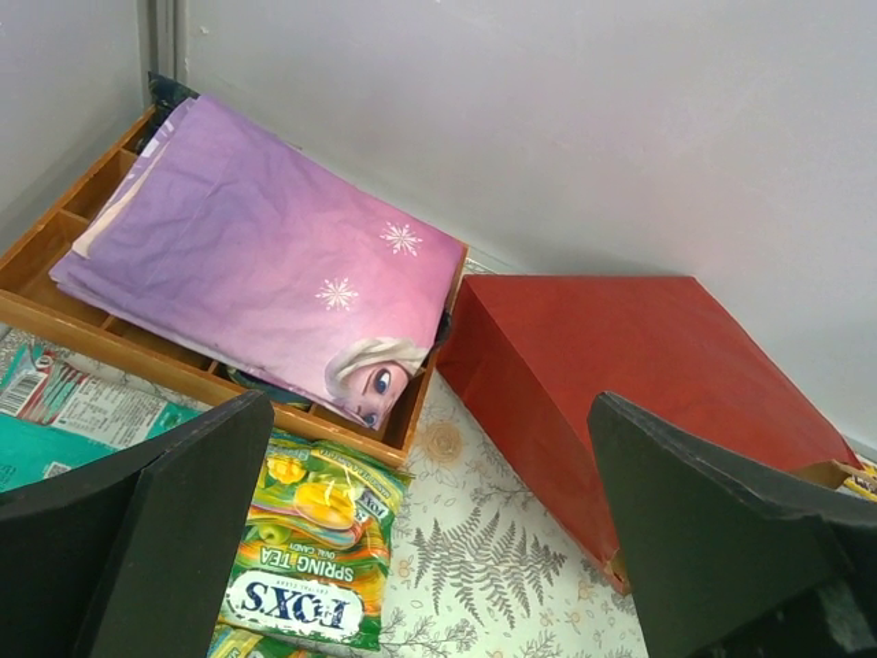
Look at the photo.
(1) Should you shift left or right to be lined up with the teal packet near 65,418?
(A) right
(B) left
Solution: B
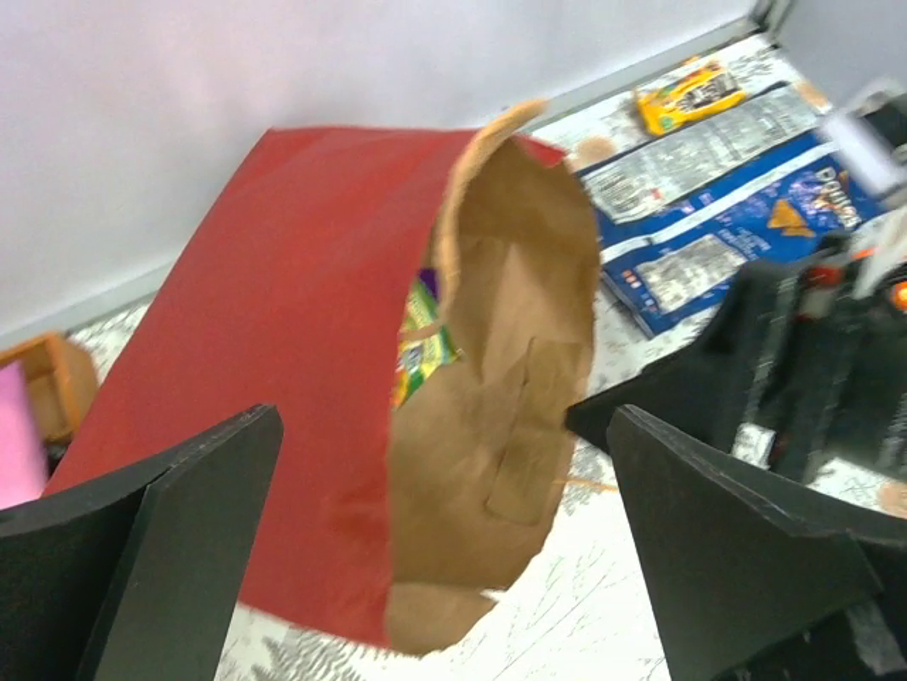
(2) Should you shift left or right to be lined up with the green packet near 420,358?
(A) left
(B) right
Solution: A
